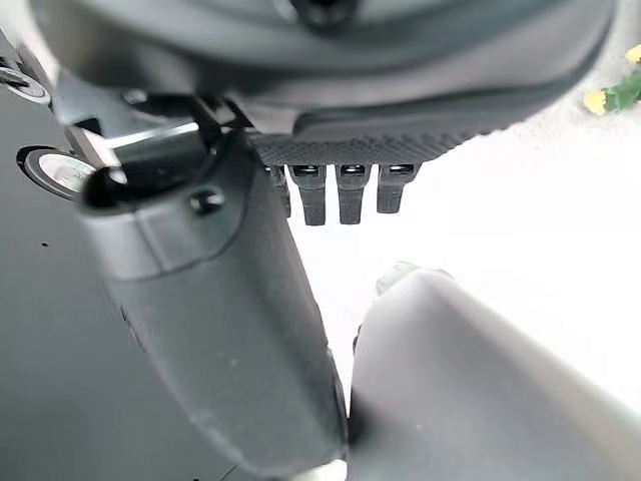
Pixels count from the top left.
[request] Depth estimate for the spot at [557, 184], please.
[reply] The depth is 16.1in.
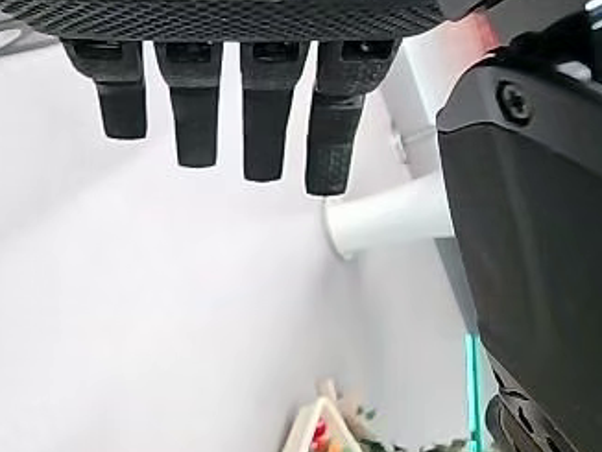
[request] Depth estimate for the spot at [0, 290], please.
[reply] The depth is 29.4in.
